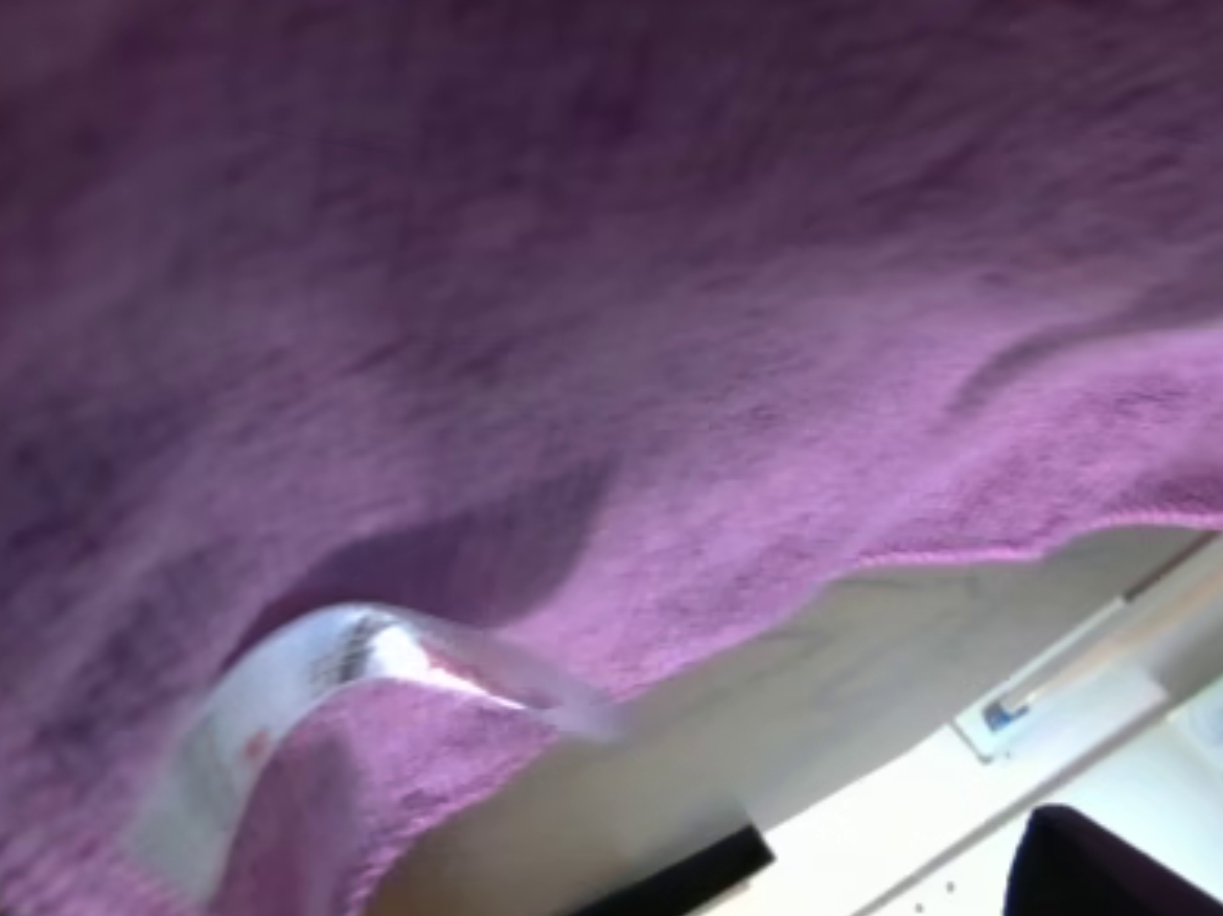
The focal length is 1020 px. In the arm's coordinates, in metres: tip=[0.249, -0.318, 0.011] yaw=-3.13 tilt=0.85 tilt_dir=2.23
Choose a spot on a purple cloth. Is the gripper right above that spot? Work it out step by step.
Purple cloth: at (540, 283)
Spot straight below the gripper: (500, 693)
Gap right in the picture ≈ 0.010 m
Gap up in the picture ≈ 0.053 m
Picture right, in the arm's axes = (cos(yaw), sin(yaw)) = (cos(-3.13), sin(-3.13)) = (-1.000, -0.012)
Picture up, in the arm's axes = (-sin(yaw), cos(yaw)) = (0.012, -1.000)
Move = gap right · picture right + gap up · picture up = 0.010 · (-1.000, -0.012) + 0.053 · (0.012, -1.000) = (-0.009, -0.053) m
Target = tip + move = (0.249, -0.318) + (-0.009, -0.053) = (0.240, -0.371) m
Distance to move = √((-0.009)² + (-0.053)²) = 0.054 m
Lined up (within 0.02 m)? 0.054 ≥ 0.02, so no
